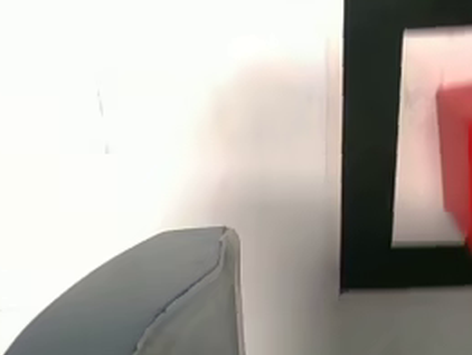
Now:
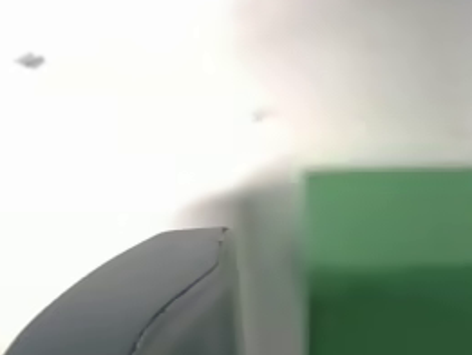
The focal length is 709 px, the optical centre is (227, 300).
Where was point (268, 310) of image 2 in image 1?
out of view
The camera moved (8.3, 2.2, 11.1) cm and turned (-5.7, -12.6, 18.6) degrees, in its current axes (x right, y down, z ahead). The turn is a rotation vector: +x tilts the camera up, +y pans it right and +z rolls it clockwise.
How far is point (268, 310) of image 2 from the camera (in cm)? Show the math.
Match in image 1: out of view, so can't triangulate
Depth ≈ 18.1 cm
